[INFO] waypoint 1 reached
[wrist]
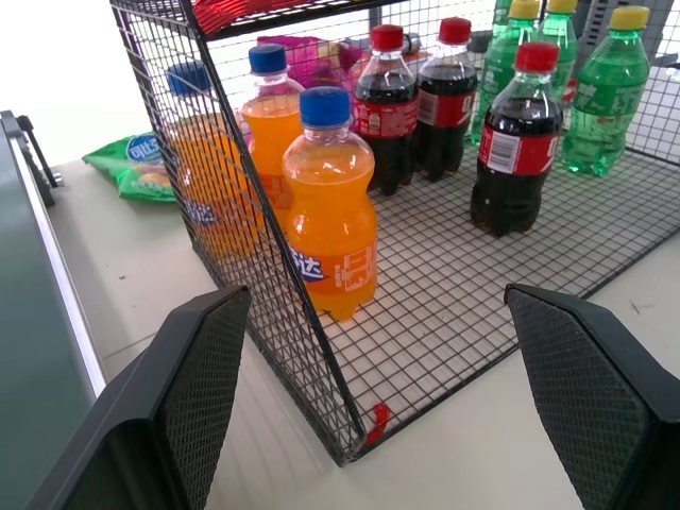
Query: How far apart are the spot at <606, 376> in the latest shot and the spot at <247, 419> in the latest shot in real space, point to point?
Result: About 222 mm
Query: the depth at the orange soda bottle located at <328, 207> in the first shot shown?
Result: About 248 mm
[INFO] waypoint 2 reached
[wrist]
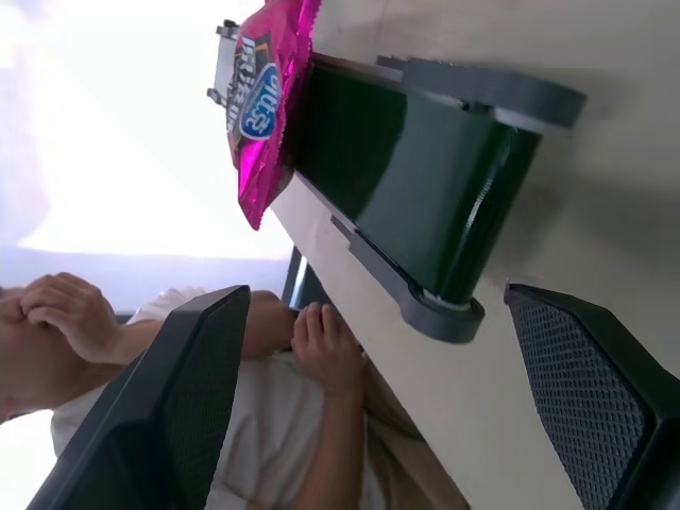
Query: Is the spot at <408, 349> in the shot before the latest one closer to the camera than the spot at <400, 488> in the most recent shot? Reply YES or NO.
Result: YES
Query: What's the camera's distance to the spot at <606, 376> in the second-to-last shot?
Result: About 66 mm
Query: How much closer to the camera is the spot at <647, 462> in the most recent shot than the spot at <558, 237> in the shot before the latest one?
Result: 311 mm
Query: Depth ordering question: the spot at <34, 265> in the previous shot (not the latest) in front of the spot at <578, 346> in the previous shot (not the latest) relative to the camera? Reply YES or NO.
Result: NO
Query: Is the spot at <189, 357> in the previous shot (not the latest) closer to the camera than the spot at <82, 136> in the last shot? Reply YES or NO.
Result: YES
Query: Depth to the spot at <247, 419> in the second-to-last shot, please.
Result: About 250 mm
